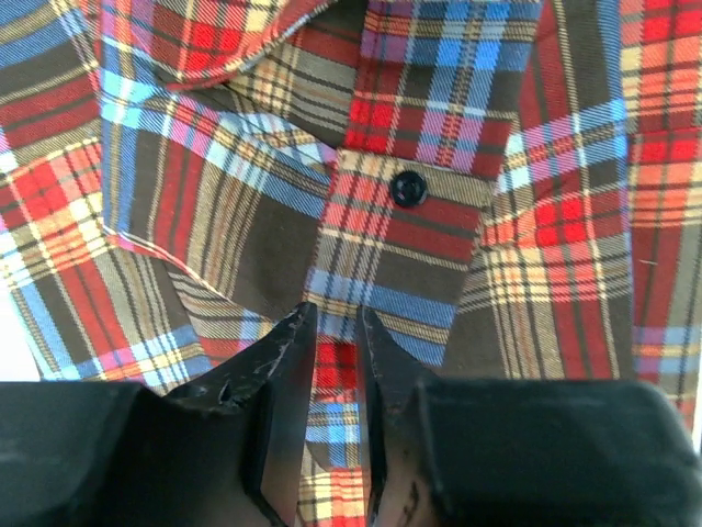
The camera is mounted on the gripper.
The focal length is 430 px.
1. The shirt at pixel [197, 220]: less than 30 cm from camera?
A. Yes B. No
A
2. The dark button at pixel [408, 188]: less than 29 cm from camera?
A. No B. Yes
B
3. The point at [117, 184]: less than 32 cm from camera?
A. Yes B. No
A
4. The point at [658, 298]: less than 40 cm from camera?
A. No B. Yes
B
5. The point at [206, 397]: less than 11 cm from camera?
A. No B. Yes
B
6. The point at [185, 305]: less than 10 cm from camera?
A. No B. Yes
A
